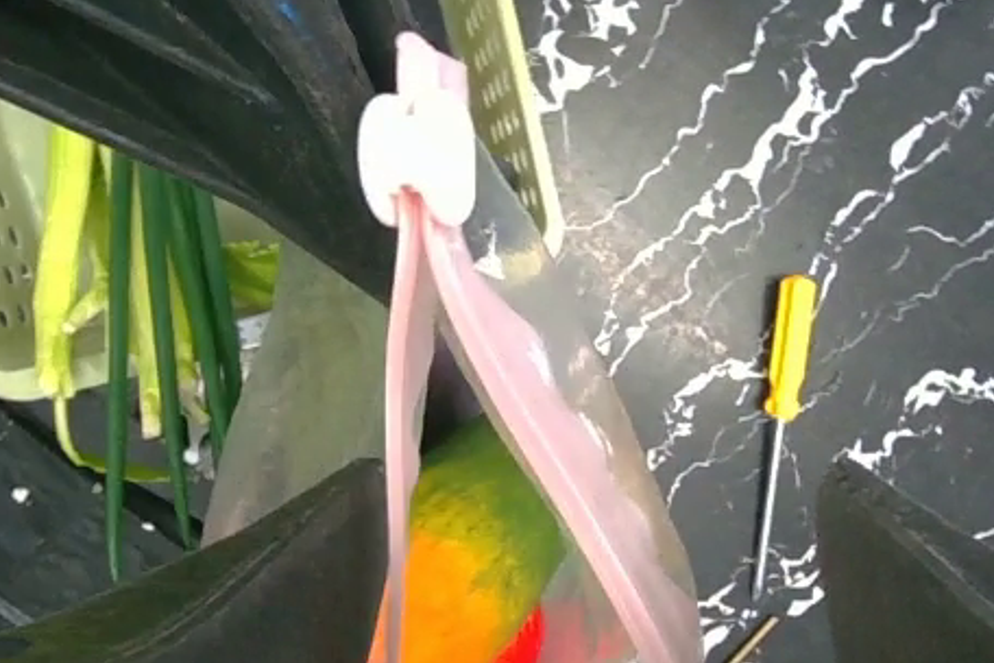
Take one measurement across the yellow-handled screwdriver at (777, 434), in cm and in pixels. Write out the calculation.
Physical size ≈ 16.4 cm
Opposite edges: (754, 598), (800, 276)
Size in the image = √((800 - 754)² + (598 - 276)²) = 325 px
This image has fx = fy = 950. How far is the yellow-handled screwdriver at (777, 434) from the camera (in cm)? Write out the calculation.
Distance from the camera = focal length · physical size / size in the image = 950 · 16.4 / 325 = 47.9 cm
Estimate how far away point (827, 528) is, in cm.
11.9
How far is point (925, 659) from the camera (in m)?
0.084
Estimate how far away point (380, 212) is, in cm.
11.8
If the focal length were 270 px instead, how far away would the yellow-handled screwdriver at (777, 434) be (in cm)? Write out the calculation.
Distance from the camera = focal length · physical size / size in the image = 270 · 16.4 / 325 = 13.6 cm
